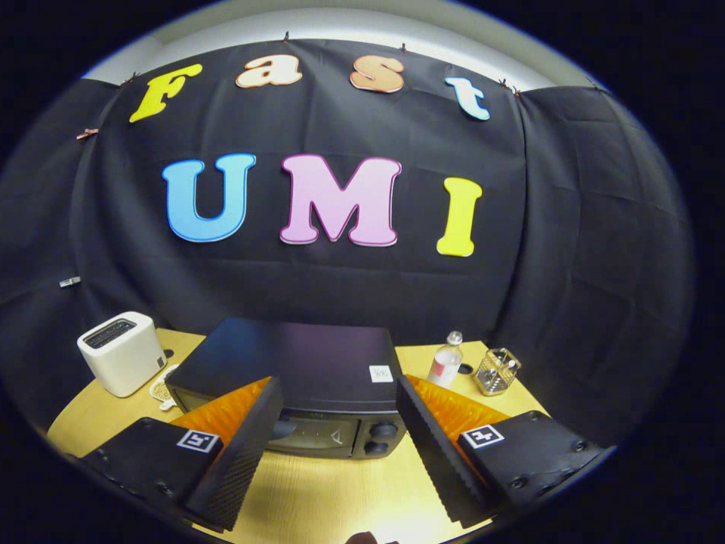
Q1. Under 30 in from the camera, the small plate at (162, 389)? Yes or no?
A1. yes

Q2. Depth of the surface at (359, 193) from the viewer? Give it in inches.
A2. 28.7

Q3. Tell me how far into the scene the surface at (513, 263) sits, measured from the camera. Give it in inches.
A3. 35.3

